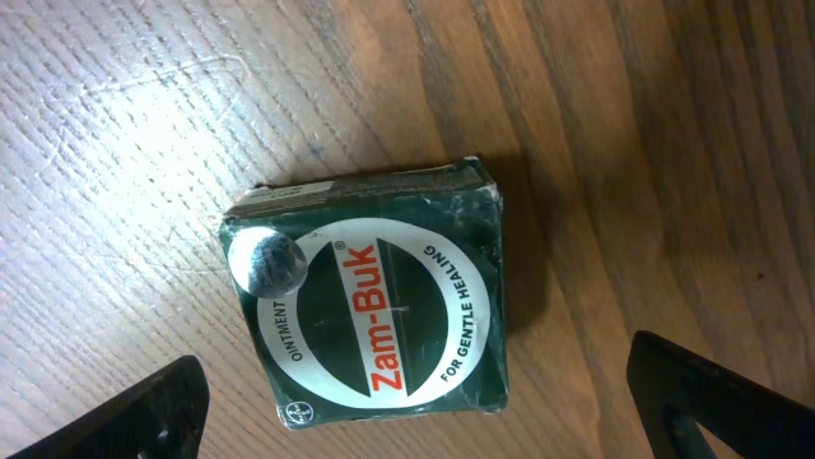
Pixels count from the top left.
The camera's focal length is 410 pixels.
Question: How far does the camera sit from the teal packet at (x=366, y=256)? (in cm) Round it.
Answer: About 9cm.

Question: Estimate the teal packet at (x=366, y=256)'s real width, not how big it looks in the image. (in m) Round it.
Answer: About 0.06m.

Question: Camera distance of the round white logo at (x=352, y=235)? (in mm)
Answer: About 90mm.

